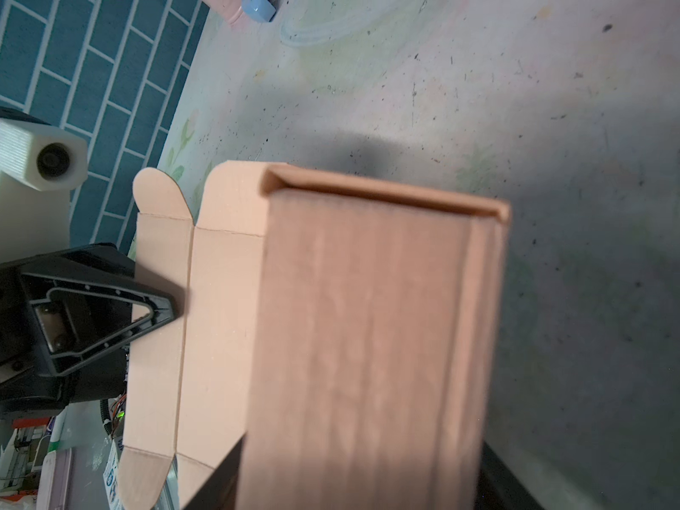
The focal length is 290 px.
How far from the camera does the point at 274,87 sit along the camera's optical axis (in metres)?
0.32

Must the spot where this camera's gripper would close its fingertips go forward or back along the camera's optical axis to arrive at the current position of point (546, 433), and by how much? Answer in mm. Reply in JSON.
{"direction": "forward", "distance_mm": 19}

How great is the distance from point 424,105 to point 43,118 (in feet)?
2.11

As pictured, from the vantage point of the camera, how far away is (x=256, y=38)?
0.38 metres

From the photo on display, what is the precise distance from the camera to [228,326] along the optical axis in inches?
7.03

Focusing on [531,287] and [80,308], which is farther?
[80,308]

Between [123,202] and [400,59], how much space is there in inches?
24.97

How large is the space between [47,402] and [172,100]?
51.9cm

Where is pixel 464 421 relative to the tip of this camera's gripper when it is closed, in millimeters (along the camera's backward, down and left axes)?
(40, -25, -20)

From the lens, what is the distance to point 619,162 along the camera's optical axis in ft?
0.38

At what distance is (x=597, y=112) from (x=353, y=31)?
0.656ft

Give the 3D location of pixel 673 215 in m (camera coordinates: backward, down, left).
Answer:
(-0.101, -0.014, -0.123)

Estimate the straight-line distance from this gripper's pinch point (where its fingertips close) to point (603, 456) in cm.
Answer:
9.6

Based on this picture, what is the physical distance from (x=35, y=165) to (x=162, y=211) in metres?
0.06

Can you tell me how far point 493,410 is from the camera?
0.411 feet

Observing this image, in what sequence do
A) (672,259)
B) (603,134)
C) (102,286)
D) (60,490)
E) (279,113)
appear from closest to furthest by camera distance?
(672,259) → (603,134) → (102,286) → (279,113) → (60,490)

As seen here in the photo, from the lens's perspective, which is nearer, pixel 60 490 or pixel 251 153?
pixel 251 153

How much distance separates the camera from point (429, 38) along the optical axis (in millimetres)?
194

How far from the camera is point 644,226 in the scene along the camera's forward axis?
0.345ft

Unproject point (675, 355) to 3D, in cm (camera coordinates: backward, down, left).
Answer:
(-9.3, 3.3, -11.7)

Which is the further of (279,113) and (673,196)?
(279,113)

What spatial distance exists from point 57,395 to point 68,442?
1.341 ft

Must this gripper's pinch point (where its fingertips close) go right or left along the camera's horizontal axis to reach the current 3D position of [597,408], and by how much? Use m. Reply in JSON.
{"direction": "right", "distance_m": 0.095}

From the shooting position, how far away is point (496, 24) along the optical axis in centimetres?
16.4

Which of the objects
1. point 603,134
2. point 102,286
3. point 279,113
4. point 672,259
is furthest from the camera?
point 279,113

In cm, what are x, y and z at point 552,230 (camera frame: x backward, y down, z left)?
(-12.5, -1.0, -9.5)

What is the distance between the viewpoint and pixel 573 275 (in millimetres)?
117
